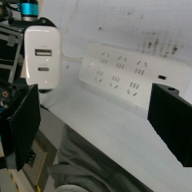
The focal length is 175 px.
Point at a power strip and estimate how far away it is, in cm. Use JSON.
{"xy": [131, 75], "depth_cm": 31.1}
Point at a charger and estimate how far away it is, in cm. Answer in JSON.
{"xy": [42, 56], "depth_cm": 15.8}
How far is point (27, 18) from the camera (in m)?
0.158
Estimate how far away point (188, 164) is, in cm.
7.8
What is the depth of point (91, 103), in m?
0.414
